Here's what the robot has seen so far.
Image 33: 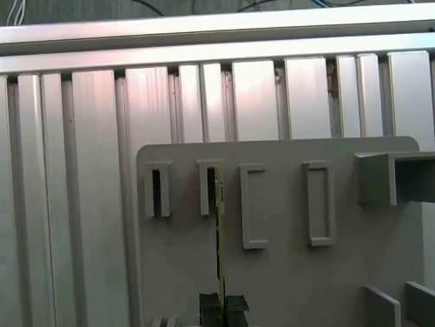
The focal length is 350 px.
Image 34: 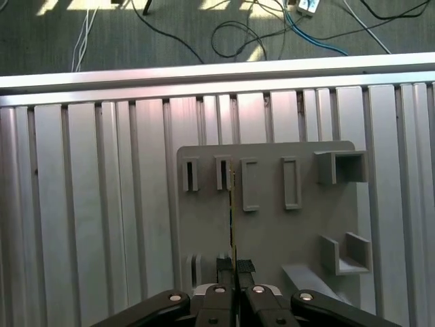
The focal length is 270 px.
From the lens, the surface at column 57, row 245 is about 31.1 centimetres away.
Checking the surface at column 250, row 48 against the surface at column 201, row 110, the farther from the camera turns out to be the surface at column 250, row 48.
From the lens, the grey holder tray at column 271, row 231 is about 30.9 centimetres away.
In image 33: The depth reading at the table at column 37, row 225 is 24.3 centimetres.
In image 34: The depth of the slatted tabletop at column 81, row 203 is 31.2 centimetres.
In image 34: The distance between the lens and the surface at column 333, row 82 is 31.9 centimetres.
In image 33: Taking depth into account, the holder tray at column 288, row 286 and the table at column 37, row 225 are 18.8 centimetres apart.
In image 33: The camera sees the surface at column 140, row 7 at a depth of 110.8 centimetres.
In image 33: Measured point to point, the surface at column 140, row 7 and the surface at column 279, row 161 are 103.5 centimetres apart.
